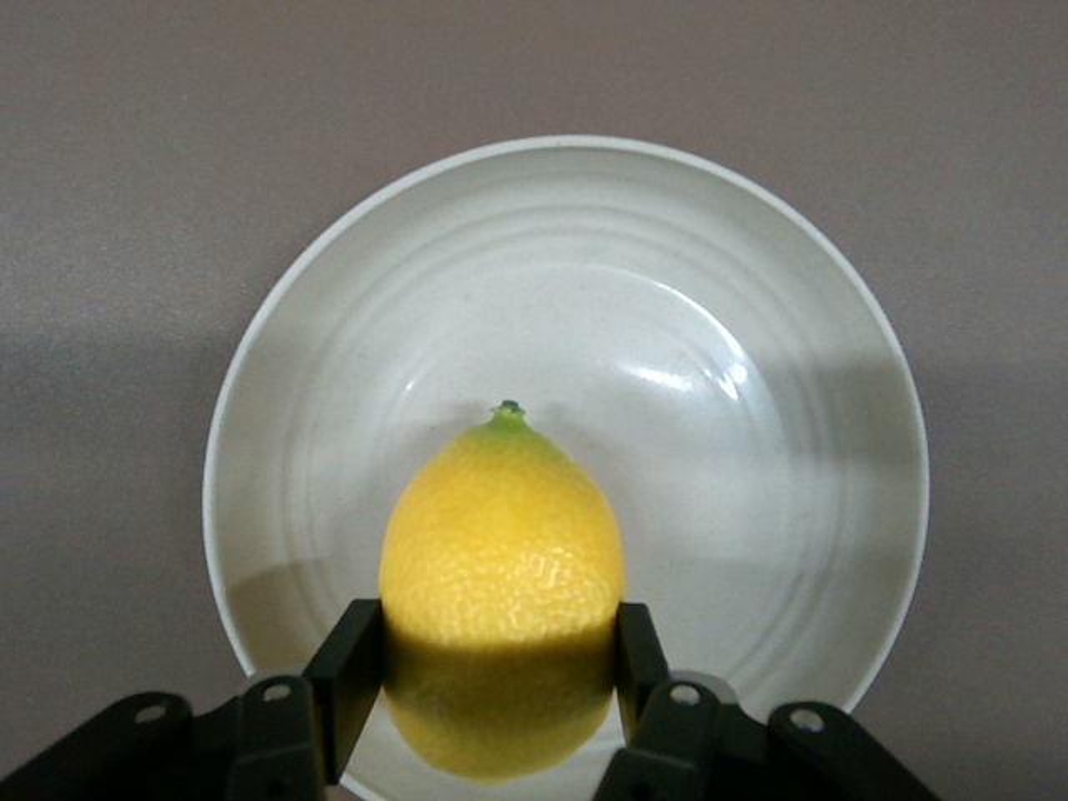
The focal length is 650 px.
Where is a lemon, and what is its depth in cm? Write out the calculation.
Position in the image: (503, 576)
Opposite edges: (379, 593), (623, 593)
Size in pixels = 623 - 379 = 244 px
Real size ≈ 5.5 cm
Depth = focal length · real size / size in pixels = 650 · 5.5 / 244 = 14.7 cm
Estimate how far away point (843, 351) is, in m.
0.184
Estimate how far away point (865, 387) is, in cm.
18.4
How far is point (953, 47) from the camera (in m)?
0.200
